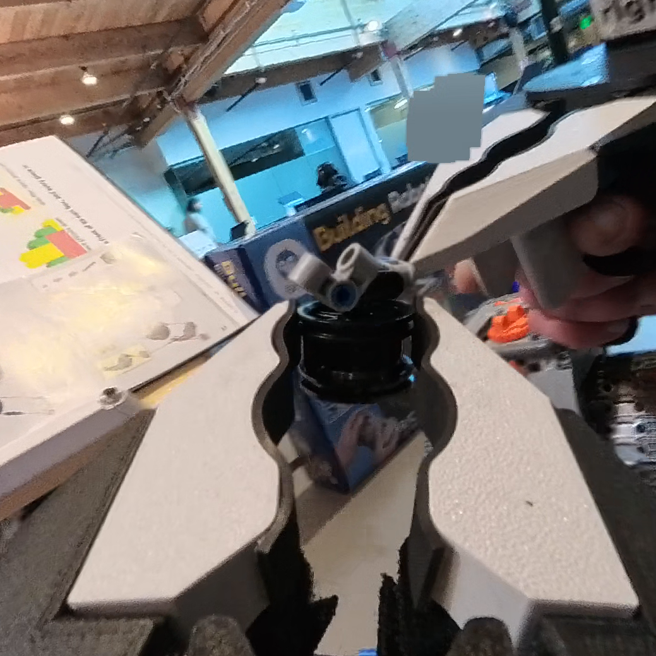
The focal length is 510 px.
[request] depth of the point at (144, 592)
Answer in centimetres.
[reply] In this image, the depth of the point at (144, 592) is roughly 6 centimetres.
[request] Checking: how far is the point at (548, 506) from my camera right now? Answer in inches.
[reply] The camera sees the point at (548, 506) at a depth of 3 inches.
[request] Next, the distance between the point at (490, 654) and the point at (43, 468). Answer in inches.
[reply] The 3D distance between the point at (490, 654) and the point at (43, 468) comes to 11 inches.
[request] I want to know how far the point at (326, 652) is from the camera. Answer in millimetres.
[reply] The distance between the lens and the point at (326, 652) is 281 millimetres.
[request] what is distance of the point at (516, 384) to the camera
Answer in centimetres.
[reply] The point at (516, 384) lies at roughly 10 centimetres from the camera.
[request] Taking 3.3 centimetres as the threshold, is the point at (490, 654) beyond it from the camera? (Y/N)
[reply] Y.
